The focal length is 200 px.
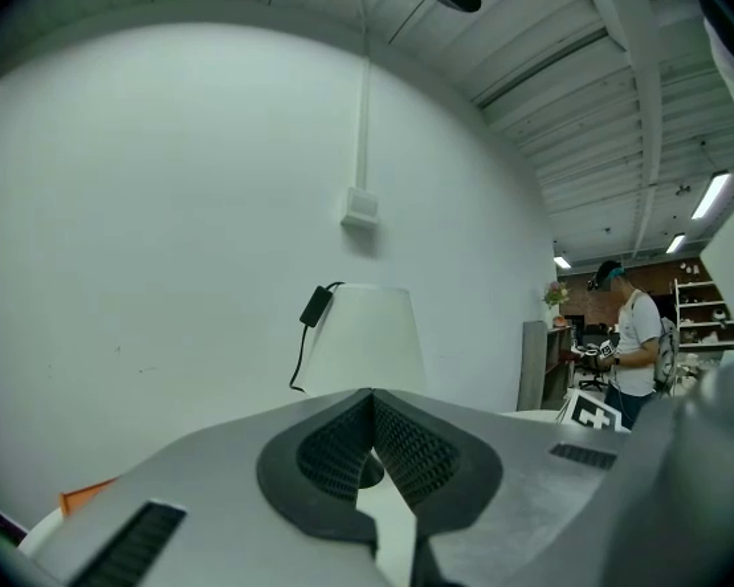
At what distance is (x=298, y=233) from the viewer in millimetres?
427

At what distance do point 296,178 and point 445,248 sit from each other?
0.50 m

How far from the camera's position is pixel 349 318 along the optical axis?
276 millimetres

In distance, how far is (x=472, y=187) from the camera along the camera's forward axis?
767 millimetres

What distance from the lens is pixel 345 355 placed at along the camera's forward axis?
266 millimetres

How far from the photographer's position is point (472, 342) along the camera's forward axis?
26.59 inches

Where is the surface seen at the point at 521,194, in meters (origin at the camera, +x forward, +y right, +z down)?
(1.080, 1.061, -0.685)

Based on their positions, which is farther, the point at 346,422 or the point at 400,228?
the point at 400,228

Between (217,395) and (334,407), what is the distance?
0.40 meters

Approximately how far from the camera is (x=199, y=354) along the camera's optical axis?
1.049ft

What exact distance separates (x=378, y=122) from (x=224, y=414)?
923mm

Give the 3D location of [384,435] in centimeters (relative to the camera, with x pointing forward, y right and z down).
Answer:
(9.1, 0.9, 7.3)

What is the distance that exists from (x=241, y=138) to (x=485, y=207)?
3.157 feet

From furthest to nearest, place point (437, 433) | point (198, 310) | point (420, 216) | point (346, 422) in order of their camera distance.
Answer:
point (420, 216) → point (198, 310) → point (346, 422) → point (437, 433)

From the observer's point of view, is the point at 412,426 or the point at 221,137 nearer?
the point at 412,426

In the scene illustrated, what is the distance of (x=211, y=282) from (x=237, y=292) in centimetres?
5.7

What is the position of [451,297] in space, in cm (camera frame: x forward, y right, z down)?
(63.4, 28.0, 1.4)

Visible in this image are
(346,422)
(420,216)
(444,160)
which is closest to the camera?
(346,422)

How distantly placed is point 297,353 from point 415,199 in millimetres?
559

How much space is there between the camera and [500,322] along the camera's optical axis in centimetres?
78.1

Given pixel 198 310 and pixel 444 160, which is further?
pixel 444 160

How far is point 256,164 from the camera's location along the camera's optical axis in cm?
38.6

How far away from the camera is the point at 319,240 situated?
17.67 inches
